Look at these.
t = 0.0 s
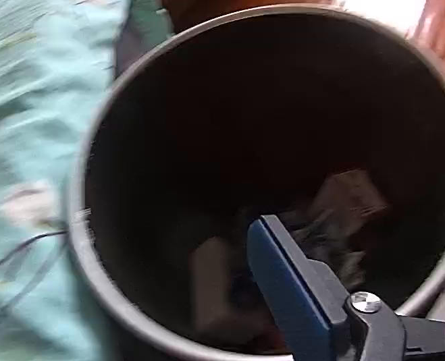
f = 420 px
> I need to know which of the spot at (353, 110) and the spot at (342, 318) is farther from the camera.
spot at (353, 110)
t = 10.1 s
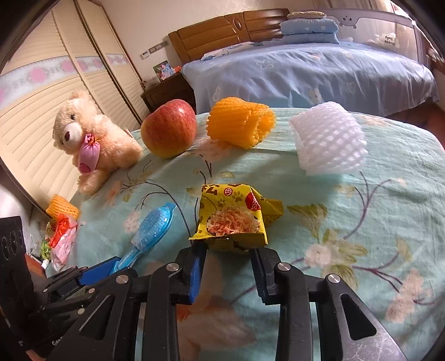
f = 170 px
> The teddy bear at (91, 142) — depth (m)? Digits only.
0.236
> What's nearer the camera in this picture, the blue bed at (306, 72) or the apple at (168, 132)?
apple
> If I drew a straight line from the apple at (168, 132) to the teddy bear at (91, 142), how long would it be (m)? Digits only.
0.174
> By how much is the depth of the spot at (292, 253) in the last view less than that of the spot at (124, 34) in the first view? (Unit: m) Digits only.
0.278
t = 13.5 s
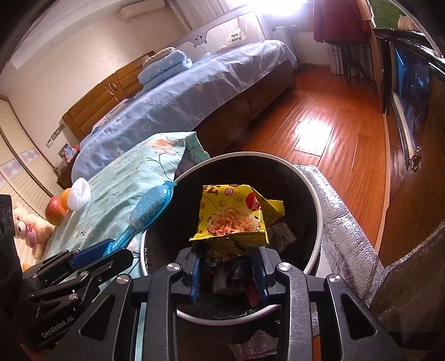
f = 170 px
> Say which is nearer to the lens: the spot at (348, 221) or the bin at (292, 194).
bin at (292, 194)
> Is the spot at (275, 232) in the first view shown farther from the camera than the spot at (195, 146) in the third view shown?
No
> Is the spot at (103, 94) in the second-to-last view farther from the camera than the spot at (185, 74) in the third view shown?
Yes
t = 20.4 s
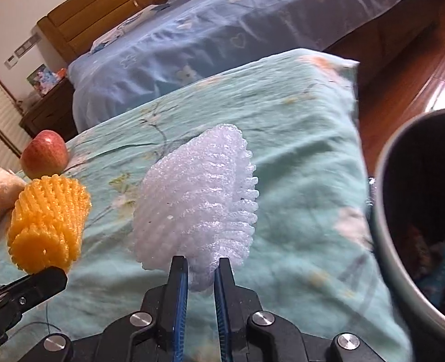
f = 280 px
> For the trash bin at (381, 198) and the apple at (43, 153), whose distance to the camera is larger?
apple
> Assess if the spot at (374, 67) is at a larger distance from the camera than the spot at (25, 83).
No
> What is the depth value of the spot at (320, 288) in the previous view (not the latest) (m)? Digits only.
0.062
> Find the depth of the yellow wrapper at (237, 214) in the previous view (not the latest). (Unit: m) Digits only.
0.105
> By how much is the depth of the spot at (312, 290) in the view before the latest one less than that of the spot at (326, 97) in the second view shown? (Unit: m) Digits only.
0.252
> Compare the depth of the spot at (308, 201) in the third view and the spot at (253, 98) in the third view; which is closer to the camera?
spot at (308, 201) in the third view
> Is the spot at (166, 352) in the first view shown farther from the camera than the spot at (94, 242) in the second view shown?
No
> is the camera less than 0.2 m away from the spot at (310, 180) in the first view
No
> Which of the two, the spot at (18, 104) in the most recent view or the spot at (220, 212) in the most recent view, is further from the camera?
spot at (18, 104) in the most recent view
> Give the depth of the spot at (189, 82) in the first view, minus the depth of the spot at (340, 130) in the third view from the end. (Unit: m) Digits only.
0.151
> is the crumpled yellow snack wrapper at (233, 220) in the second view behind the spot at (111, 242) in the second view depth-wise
No
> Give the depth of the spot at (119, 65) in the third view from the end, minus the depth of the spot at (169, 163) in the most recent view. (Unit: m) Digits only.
1.034
